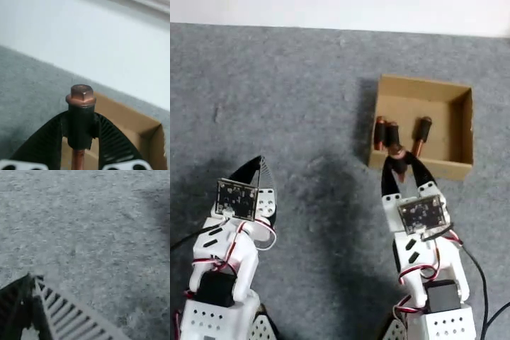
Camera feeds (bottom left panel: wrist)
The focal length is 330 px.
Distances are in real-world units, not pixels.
Q1. How far apart, point to point, are pixel (30,298) and pixel (118,187)?
A1. 0.286 m

Q2. Less than 0.13 m from the camera: is that where pixel (116,302) is? Write 1 for yes and 0 for no.
A2. 0

Q3. Estimate the distance from the camera to pixel (1,234).
A3. 0.325 m

Q4. What depth does the camera see pixel (165,200) at?
A4. 0.360 m

Q5. Quick one: how much further out is pixel (8,200) than pixel (30,298)?
A5. 0.253 m

Q6. Looking at this photo, is pixel (143,281) farther from the camera than pixel (118,187)? Write 1 for yes and 0 for no.
A6. 0

Q7. What's the spatial distance between pixel (165,200) and pixel (143,281)?
A7. 0.124 m

